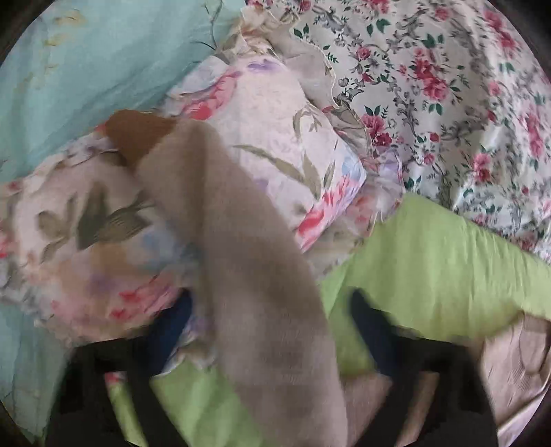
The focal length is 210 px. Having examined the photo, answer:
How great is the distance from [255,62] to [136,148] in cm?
14.3

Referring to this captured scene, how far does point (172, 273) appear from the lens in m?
0.135

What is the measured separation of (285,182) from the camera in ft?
0.538

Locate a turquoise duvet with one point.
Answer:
(69, 69)

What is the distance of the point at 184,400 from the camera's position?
5.92 inches

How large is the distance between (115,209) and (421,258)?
0.912 feet

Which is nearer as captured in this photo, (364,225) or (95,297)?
(95,297)

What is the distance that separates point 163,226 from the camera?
0.431 feet

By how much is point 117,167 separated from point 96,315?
4.78 inches

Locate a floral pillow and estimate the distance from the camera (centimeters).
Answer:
(269, 137), 15.8 centimeters

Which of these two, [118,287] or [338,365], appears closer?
[118,287]

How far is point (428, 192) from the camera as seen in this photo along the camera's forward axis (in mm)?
226

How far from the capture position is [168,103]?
0.537ft

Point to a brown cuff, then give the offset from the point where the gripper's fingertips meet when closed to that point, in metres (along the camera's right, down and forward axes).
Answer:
[134, 134], offset (-0.096, -0.103, -0.013)

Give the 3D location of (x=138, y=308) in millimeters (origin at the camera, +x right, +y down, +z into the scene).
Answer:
(-100, 59, 131)

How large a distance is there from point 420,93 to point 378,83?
0.164 ft

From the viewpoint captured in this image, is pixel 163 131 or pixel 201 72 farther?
pixel 201 72

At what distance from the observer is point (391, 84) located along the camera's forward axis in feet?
0.535

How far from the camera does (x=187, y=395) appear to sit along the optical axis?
0.154 meters

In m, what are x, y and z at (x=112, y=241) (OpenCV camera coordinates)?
(-0.111, 0.007, 0.120)
